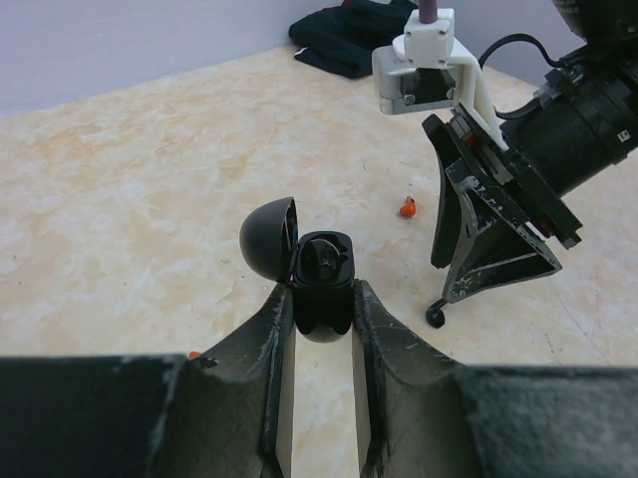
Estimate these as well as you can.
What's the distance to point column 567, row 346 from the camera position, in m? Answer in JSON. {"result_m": 0.313}
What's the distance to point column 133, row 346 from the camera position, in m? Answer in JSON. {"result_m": 0.285}
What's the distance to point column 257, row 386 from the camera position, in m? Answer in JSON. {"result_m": 0.062}
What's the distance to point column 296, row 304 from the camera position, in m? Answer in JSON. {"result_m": 0.127}
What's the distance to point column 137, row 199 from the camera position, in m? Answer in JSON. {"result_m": 0.393}
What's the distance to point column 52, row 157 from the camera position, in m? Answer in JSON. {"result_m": 0.429}
